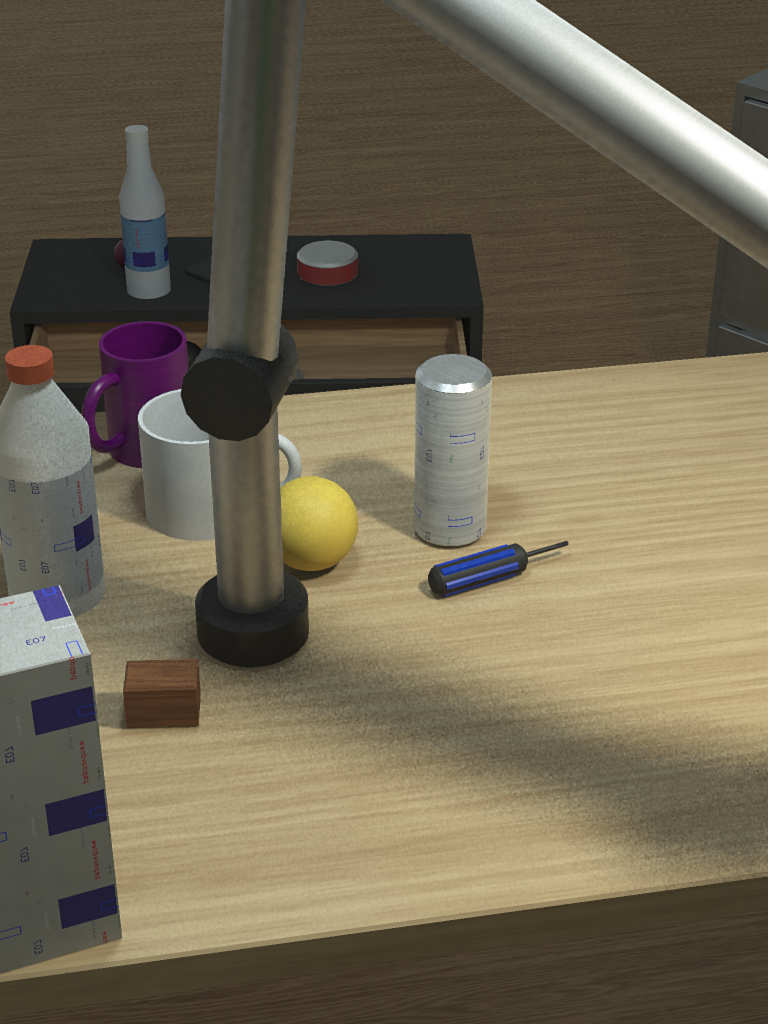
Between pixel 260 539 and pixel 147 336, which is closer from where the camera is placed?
pixel 260 539

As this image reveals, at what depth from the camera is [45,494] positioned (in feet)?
3.785

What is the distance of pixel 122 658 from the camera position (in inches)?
46.16

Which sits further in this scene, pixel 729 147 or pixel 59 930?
pixel 59 930

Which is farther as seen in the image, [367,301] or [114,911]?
[367,301]

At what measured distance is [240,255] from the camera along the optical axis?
1016 millimetres

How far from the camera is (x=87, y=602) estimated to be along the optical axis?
1214 millimetres

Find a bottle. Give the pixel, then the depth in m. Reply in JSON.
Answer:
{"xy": [47, 486], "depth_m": 1.151}

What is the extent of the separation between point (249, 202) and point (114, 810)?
36.4 cm

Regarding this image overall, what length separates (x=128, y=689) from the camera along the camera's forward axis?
109.5cm

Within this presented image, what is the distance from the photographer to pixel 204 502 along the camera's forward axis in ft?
4.176

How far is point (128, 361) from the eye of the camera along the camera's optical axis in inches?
52.16

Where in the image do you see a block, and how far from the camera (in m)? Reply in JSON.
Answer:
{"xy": [162, 693], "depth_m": 1.097}

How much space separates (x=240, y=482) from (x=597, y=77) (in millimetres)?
359

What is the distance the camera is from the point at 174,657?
117.3cm

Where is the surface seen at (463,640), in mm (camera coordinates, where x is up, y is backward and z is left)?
(-86, -1189, -53)

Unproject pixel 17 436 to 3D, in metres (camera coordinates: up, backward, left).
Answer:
(0.048, -1.138, 0.235)

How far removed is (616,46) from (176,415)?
379.5 centimetres

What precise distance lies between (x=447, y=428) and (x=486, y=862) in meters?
0.334
